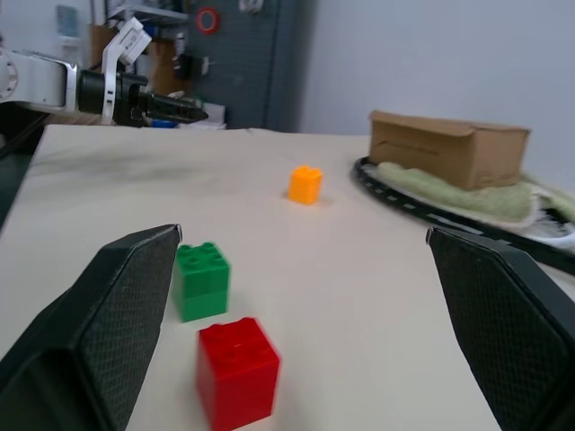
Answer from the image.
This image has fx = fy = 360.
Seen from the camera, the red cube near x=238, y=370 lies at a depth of 6.0 in.
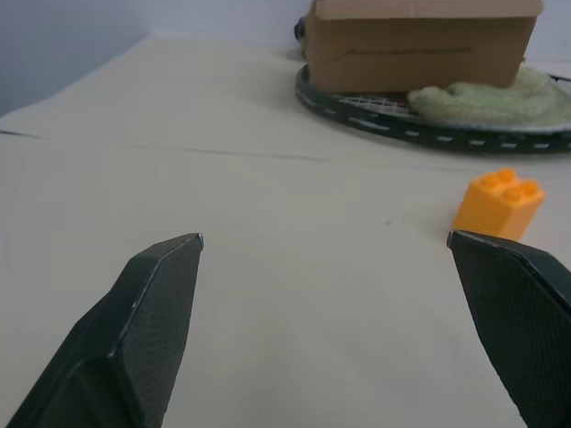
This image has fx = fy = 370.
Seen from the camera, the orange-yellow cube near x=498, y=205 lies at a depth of 8.1 in.
